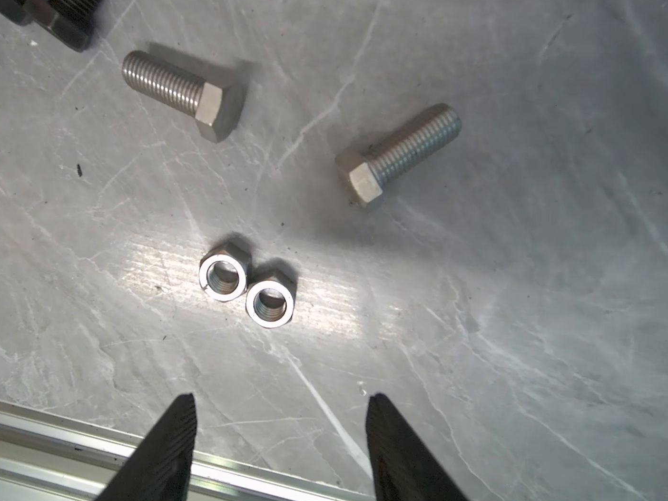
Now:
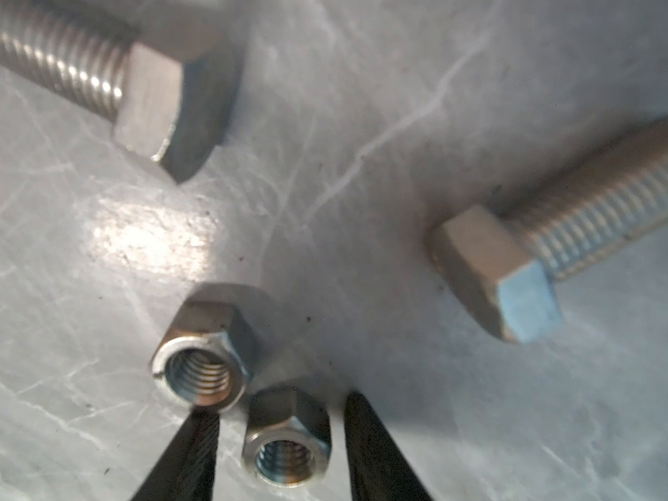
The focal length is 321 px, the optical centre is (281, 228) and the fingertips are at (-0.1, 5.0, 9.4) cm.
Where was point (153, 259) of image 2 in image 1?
[201, 191]
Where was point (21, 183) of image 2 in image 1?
[138, 152]
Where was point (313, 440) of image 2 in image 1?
[285, 289]
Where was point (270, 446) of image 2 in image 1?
[261, 294]
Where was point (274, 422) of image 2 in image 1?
[263, 279]
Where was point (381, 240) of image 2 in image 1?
[317, 175]
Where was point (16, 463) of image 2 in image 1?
[110, 333]
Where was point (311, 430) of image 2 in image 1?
[283, 285]
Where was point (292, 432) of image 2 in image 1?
[272, 282]
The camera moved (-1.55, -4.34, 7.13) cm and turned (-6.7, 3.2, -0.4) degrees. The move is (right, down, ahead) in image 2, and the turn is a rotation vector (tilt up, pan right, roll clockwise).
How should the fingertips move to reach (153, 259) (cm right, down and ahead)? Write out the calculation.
In image 1: (201, 191)
Lens distortion: small
With the camera's turn undone = (201, 191) rotated by (6.7, -3.2, 0.4) degrees = (180, 151)
Disparity in y = 151 - 259 = -108 px
Pixels from centre = 151 - 228 = -77 px
Depth = (focal length · move down - pixels from centre · move ahead) / disparity = (321 · (-4.34) - (-77) · 7.13) / (-108) = (-1393.14 - (-549.01)) / (-108) = -844.13 / (-108) = 7.8 cm
Right of the camera = (x - centre x) · depth / focal length = (153 - 281) · 7.8 / 321 = -3.1 cm
Down from the camera = (y - centre y) · depth / focal length = (259 - 228) · 7.8 / 321 = 0.8 cm
Offset = (right, down, depth) - fingertips = (-3.1, 0.8, 7.8) - (-0.1, 5.0, 9.4) = (-3.0, -4.2, -1.6) cm
Would the fingertips close on that exact spot? no
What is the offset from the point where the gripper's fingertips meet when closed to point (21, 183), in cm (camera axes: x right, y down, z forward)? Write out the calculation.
In image 1: (138, 152)
Lens distortion: small
With the camera's turn undone = (138, 152) rotated by (6.7, -3.2, 0.4) degrees = (111, 107)
Disparity in x = 111 - 21 = 90 px
Pixels from centre = 111 - 281 = -170 px
Depth = (focal length · move right - pixels from centre · move ahead) / disparity = (321 · (-1.55) - (-170) · 7.13) / 90 = (-497.55 - (-1212.1)) / 90 = 714.55 / 90 = 7.9 cm
Right of the camera = (x - centre x) · depth / focal length = (21 - 281) · 7.9 / 321 = -6.4 cm
Down from the camera = (y - centre y) · depth / focal length = (183 - 228) · 7.9 / 321 = -1.1 cm
Offset = (right, down, depth) - fingertips = (-6.4, -1.1, 7.9) - (-0.1, 5.0, 9.4) = (-6.3, -6.1, -1.5) cm
Would the fingertips close on that exact spot? no
